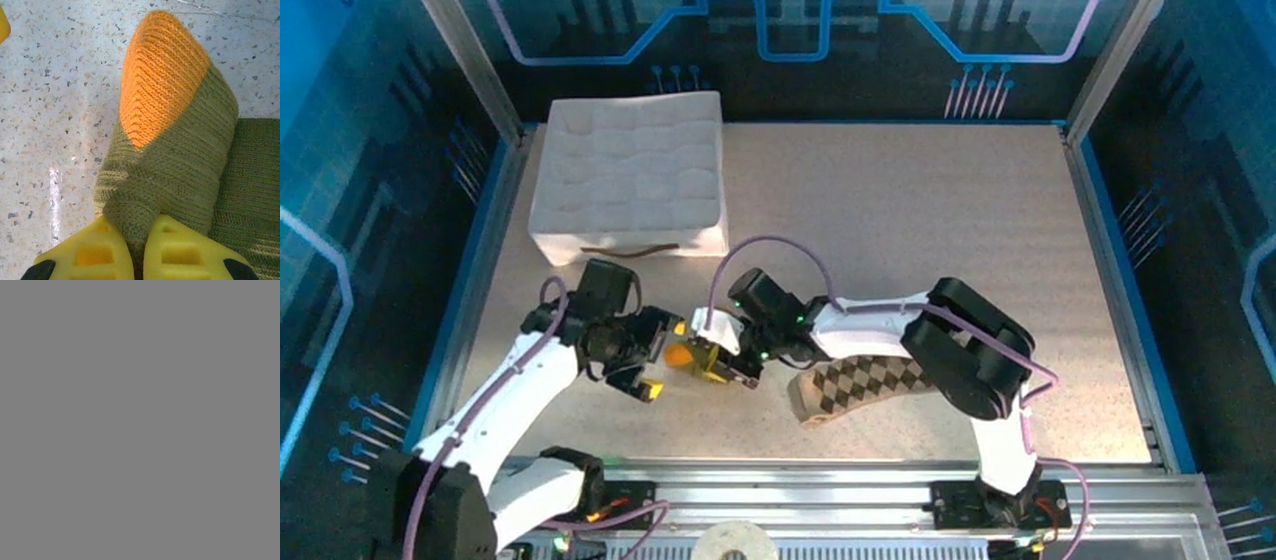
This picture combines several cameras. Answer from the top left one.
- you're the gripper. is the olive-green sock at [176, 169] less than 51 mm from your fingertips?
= yes
